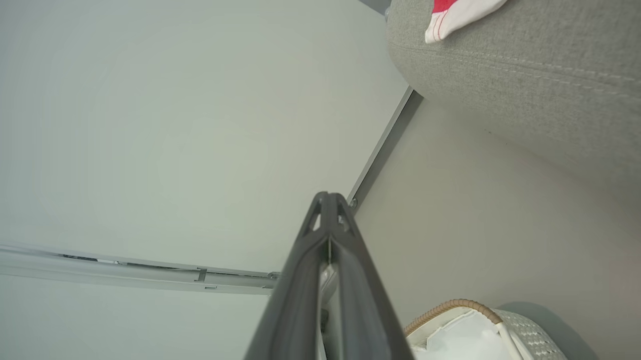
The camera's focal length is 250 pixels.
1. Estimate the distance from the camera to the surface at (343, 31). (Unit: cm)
61.1 cm.
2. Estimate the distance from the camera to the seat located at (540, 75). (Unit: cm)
16.2 cm.
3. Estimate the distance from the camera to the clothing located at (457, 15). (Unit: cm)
20.3 cm.
